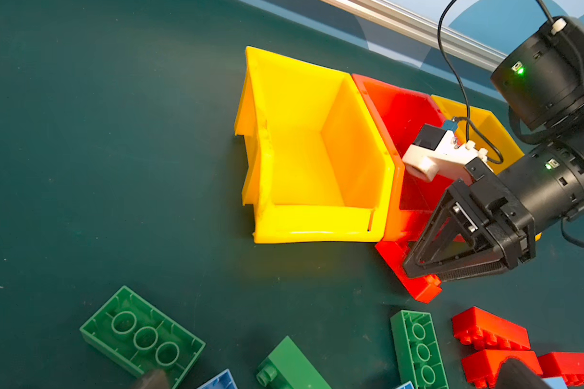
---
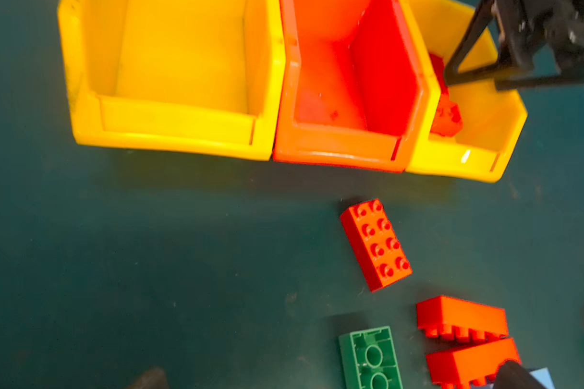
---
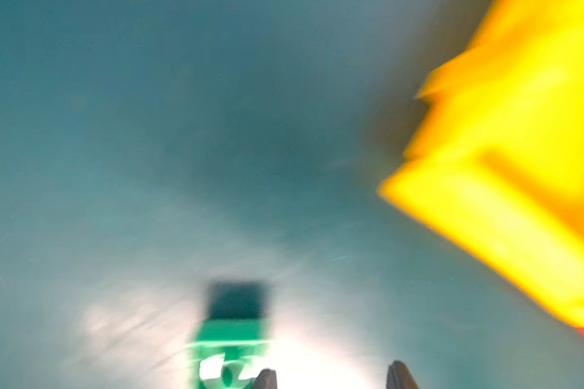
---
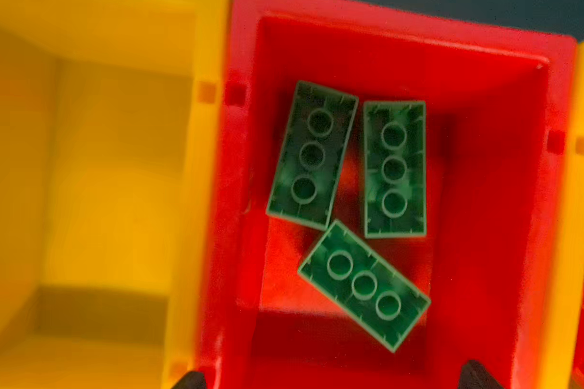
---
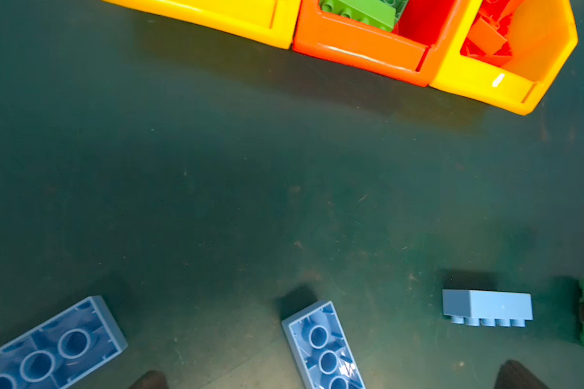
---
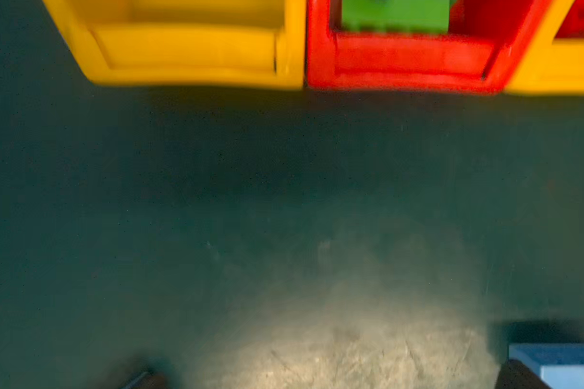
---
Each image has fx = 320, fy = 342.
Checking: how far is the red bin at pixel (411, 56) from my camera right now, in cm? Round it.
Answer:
18 cm
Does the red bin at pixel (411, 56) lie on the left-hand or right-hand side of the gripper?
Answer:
right
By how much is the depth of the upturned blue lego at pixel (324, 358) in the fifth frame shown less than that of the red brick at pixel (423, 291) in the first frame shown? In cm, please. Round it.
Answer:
7 cm
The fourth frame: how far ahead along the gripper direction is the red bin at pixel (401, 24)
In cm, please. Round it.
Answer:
6 cm
